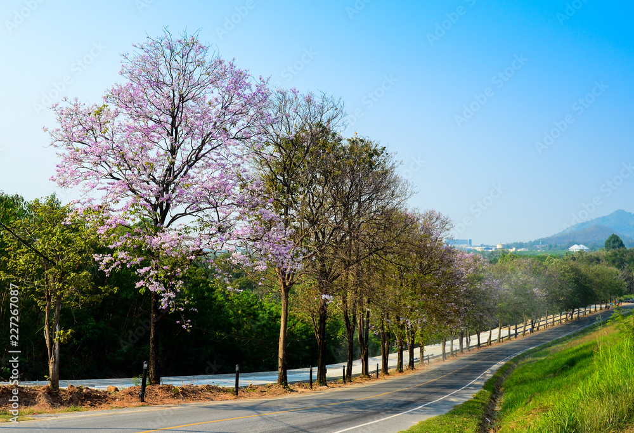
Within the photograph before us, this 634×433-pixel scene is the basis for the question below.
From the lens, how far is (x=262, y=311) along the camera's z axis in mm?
48656

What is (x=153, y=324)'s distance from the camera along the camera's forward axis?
17.0 metres

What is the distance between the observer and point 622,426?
299 inches

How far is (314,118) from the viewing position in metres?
24.3

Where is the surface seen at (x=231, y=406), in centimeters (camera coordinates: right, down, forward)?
(-276, 610, 1484)

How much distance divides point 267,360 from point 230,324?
6.53 m

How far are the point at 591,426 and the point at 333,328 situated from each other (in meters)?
47.4

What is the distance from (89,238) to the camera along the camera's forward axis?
48.8 feet

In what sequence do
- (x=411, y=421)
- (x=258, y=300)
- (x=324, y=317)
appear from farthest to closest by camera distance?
(x=258, y=300)
(x=324, y=317)
(x=411, y=421)

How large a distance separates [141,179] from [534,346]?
63315 millimetres

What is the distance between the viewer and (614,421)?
7730 mm

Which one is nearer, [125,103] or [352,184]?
[125,103]

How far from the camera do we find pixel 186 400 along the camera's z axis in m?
15.5

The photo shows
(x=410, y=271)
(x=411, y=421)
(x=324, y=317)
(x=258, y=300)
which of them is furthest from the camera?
(x=258, y=300)

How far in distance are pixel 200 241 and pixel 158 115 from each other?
5063 millimetres

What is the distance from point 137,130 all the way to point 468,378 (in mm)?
26365

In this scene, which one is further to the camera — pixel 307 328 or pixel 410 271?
pixel 307 328

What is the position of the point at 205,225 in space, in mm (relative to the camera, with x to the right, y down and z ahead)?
(-3988, 316, 16453)

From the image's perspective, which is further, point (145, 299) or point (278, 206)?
point (145, 299)

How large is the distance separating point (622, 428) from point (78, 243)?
14730 mm

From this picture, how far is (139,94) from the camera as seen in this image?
1669 cm

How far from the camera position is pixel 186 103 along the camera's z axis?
17.2 meters

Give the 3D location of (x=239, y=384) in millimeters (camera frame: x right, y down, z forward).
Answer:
(-4797, 10463, 28750)
